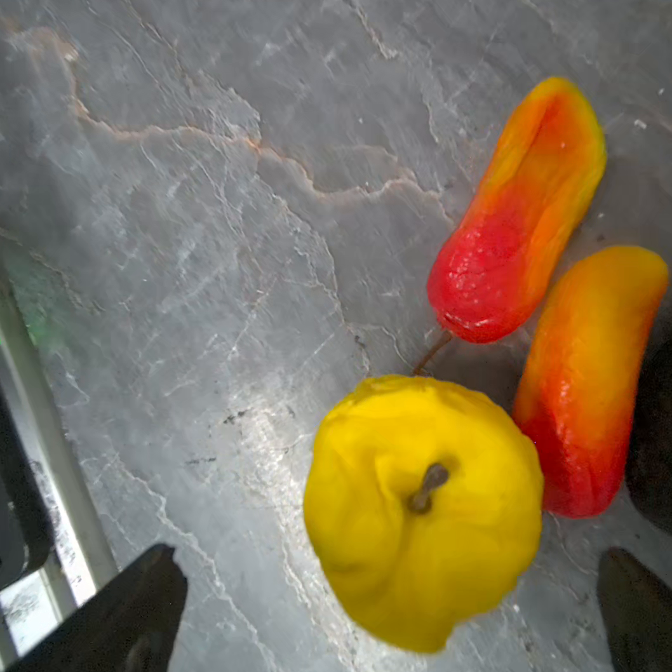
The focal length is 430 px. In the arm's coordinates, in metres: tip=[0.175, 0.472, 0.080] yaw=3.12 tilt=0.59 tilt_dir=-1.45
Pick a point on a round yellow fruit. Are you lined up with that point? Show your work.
Round yellow fruit: pixel (422, 508)
Spot straight below the gripper: (395, 552)
Error right in the picture ≈ 0.007 m
Error up in the picture ≈ 0.009 m
Picture right, in the arm's axes = (cos(yaw), sin(yaw)) = (cos(3.12), sin(3.12)) = (-1.000, 0.022)
Picture up, in the arm's axes = (-sin(yaw), cos(yaw)) = (-0.022, -1.000)
Move = error right · picture right + error up · picture up = 0.007 · (-1.000, 0.022) + 0.009 · (-0.022, -1.000) = (-0.007, -0.009) m
Target = tip + move = (0.175, 0.472) + (-0.007, -0.009) = (0.168, 0.463) m
Distance to move = √((-0.007)² + (-0.009)²) = 0.011 m
Lined up (within 0.02 m)? 0.011 < 0.02, so yes
